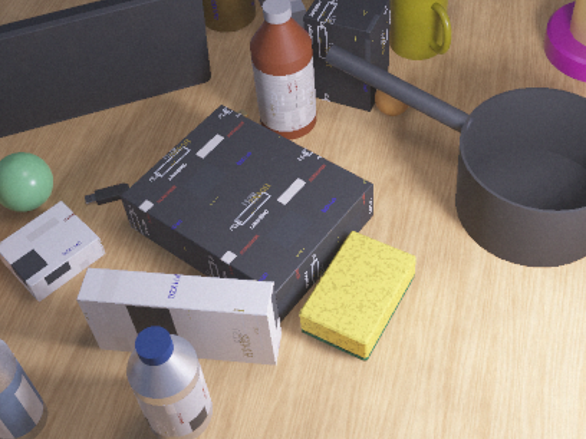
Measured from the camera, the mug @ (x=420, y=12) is 102.7cm away.
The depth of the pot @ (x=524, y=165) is 96.6cm.
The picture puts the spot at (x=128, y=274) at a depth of 80.4cm.
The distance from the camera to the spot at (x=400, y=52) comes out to 109.0cm.
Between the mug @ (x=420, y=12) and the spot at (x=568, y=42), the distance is 18.5cm.
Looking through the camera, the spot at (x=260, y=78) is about 95.4cm away.
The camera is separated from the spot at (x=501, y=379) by 81.6cm.
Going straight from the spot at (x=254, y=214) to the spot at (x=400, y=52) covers 34.2cm.
